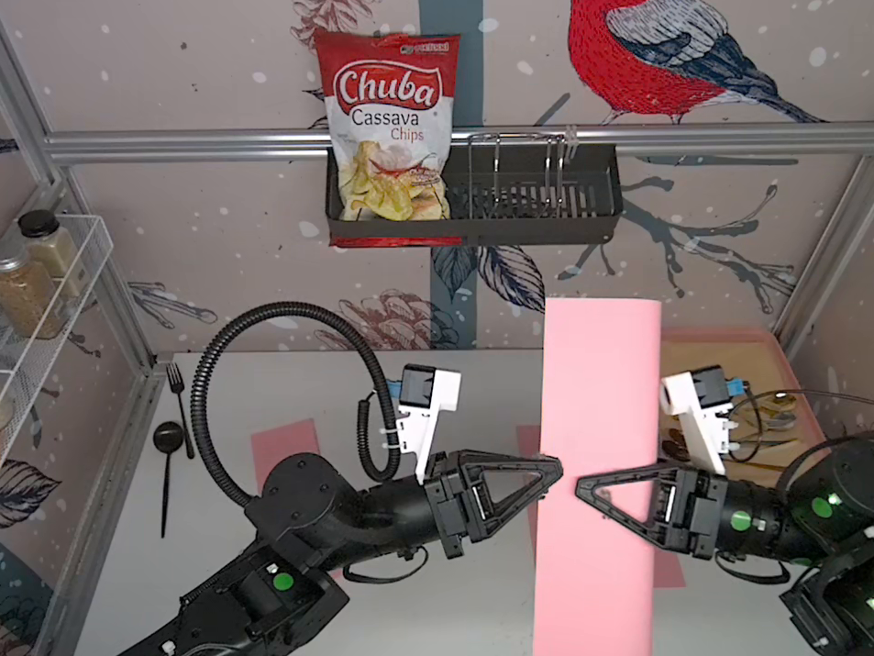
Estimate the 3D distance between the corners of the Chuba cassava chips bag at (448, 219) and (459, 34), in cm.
22.6
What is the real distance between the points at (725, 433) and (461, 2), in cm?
65.5
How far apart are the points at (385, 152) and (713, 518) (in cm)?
60.6
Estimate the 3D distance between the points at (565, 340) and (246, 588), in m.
0.319
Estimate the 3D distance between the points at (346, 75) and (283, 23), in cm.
12.0
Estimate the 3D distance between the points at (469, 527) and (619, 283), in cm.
81.0
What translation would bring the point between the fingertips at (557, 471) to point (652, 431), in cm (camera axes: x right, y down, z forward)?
7.4, -3.2, -0.5
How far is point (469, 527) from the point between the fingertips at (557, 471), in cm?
8.4
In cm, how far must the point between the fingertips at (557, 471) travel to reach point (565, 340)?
10.5
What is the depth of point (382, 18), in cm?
85.7
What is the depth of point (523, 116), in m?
0.963
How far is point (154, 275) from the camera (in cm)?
114.9
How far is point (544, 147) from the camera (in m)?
0.933
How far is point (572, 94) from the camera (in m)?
0.945
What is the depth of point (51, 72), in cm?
89.1
